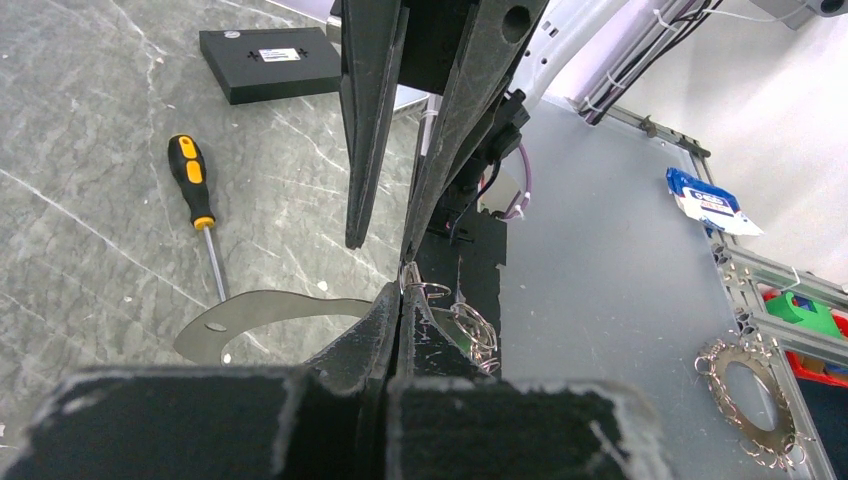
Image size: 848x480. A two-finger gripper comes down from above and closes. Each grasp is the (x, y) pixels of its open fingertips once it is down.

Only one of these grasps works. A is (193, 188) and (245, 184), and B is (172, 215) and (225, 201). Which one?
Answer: B

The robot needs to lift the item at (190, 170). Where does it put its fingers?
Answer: [[175, 215], [222, 207]]

